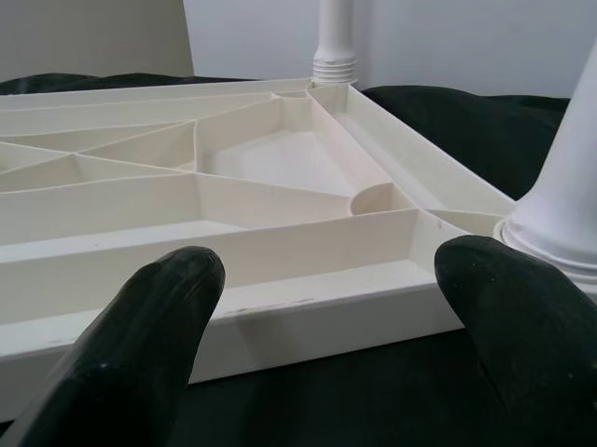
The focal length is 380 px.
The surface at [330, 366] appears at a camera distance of 140 millimeters.
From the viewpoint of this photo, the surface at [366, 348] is 145 millimeters away.
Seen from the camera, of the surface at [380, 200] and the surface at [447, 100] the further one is the surface at [447, 100].
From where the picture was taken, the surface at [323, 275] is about 169 millimeters away.
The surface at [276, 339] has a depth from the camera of 132 millimeters.
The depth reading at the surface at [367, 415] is 124 millimeters.
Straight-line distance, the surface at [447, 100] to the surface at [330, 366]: 346 millimeters.
